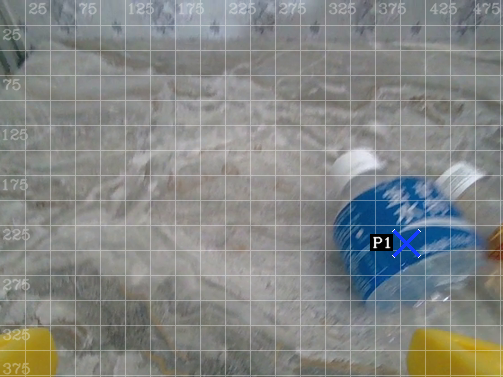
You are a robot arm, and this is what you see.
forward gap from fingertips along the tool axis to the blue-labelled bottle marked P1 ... 2.9 inches
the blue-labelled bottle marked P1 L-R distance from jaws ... right by 3.2 inches
